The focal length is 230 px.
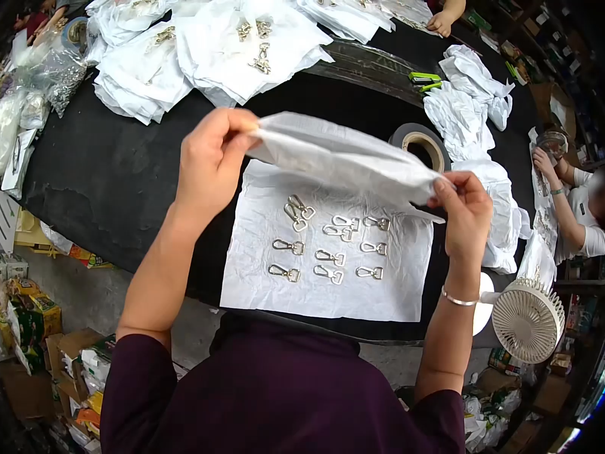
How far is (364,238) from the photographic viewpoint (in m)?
0.377

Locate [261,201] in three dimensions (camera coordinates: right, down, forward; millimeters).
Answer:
(-64, -41, 361)

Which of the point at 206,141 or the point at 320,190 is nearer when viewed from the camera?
the point at 206,141

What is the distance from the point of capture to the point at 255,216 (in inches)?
14.02

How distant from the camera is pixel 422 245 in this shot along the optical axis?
1.208 ft

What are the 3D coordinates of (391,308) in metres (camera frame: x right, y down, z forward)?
(0.151, 0.137, 0.353)

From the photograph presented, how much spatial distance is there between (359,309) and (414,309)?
4.30 inches

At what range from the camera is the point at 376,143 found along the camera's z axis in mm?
240

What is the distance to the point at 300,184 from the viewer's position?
14.37 inches

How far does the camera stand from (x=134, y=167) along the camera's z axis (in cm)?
34.4

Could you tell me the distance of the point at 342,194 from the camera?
14.44 inches

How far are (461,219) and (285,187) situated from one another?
26.0cm

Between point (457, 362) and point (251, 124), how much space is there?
419 mm

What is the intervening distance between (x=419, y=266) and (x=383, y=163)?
0.716ft

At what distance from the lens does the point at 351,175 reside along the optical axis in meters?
0.285

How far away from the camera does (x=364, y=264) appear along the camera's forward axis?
1.217 ft

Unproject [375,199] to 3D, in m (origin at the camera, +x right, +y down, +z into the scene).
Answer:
(0.122, -0.045, 0.374)

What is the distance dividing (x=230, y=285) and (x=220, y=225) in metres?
0.090

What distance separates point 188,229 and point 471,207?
32.2cm
